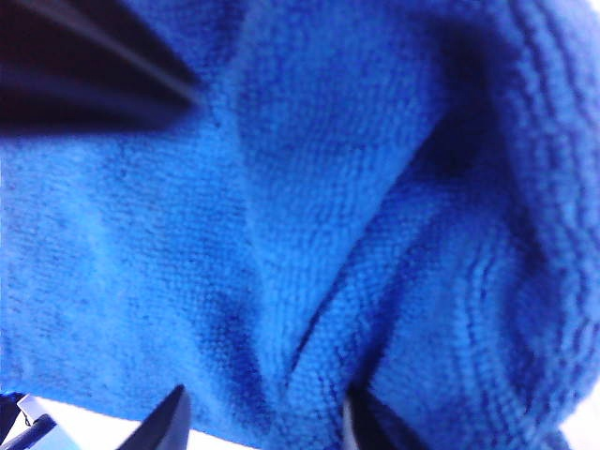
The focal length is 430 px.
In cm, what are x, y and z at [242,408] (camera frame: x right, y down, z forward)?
(-1.7, 5.1, 11.7)

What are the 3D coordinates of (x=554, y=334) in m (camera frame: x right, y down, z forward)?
(0.040, 0.018, 0.068)

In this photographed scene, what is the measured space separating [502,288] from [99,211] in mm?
99

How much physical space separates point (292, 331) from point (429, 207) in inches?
1.61

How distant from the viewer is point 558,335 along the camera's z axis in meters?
0.07

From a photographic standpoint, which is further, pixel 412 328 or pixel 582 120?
pixel 412 328

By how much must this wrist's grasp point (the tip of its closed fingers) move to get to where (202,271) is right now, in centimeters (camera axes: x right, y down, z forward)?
(-1.8, -2.5, 1.5)

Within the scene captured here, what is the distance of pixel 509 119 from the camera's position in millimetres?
65

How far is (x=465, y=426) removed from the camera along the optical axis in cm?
7.9

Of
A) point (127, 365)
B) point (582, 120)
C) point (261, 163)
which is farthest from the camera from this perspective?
point (127, 365)

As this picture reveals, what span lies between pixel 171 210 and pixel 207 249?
0.01 m

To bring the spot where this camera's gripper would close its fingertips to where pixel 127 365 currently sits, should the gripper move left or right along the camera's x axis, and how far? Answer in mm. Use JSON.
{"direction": "left", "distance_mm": 46}

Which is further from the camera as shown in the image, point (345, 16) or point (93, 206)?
point (93, 206)

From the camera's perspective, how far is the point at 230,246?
107 millimetres

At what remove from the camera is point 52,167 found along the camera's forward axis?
11.9 cm

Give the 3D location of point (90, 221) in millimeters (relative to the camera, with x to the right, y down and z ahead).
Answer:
(-60, -1, 119)

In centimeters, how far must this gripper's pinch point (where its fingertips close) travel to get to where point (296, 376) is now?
0.8

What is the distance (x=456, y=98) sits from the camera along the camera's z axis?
2.84 inches

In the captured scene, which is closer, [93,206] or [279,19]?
[279,19]

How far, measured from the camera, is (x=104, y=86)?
0.06 m

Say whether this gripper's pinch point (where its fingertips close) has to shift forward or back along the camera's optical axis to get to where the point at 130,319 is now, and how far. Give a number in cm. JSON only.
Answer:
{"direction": "forward", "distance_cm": 3.0}

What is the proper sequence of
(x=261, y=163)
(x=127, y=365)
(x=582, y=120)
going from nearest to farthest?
(x=582, y=120) → (x=261, y=163) → (x=127, y=365)

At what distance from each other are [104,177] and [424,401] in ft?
0.31

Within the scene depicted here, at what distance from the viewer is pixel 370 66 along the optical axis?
73mm

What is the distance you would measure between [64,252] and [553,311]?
5.03 inches

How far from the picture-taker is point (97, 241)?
0.396ft

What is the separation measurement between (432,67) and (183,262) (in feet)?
0.25
